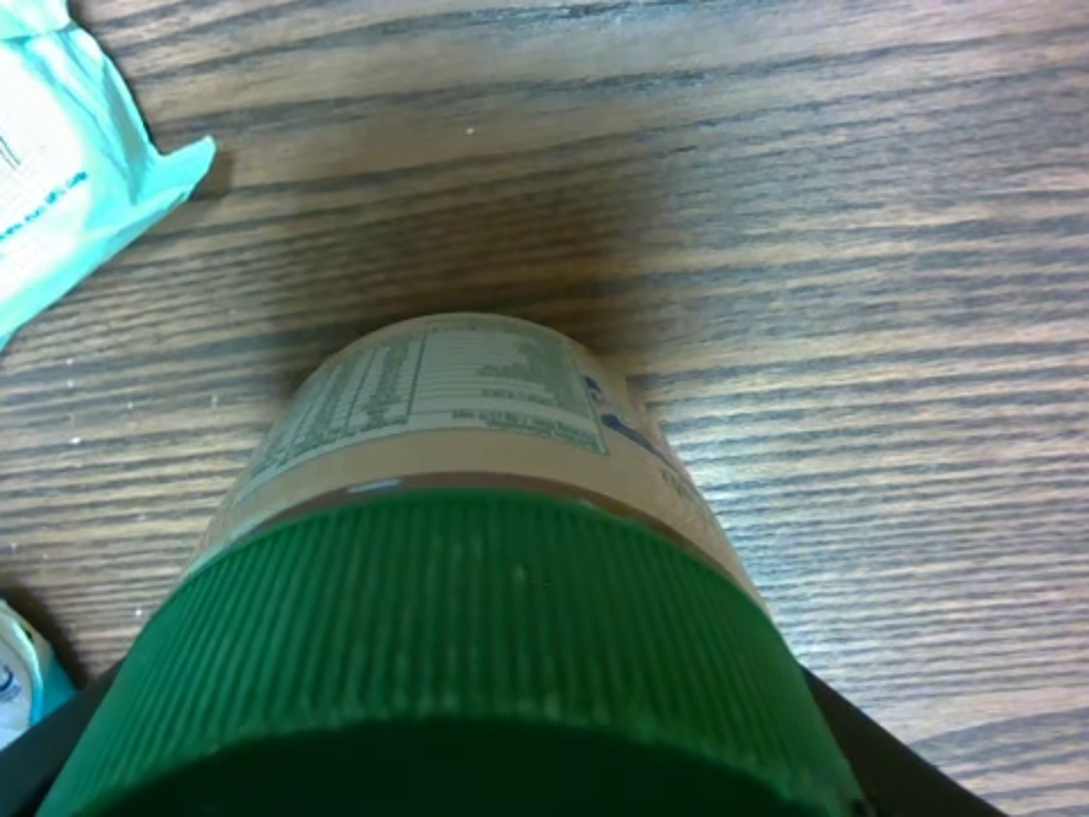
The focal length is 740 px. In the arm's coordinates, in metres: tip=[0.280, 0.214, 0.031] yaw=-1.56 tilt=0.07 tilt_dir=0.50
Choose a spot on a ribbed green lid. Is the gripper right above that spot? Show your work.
Ribbed green lid: pixel (436, 659)
Going straight down, the gripper lands at: (482, 518)
Offset right in the picture ≈ -0.001 m
Offset up in the picture ≈ 0.032 m (as if seen from straight overhead; perspective puts the point's pixel below the landing spot)
Picture right, in the arm's axes = (cos(yaw), sin(yaw)) = (cos(-1.56), sin(-1.56)) = (0.011, -1.000)
Picture up, in the arm's axes = (-sin(yaw), cos(yaw)) = (1.000, 0.011)
Move = offset right × picture right + offset up × picture up = -0.001 × (0.011, -1.000) + 0.032 × (1.000, 0.011) = (0.032, 0.001) m
Target = tip + move = (0.280, 0.214) + (0.032, 0.001) = (0.312, 0.215) m
Length of the move = √(0.032² + 0.001²) = 0.032 m
Lined up (within 0.02 m)? 0.032 ≥ 0.02, so no
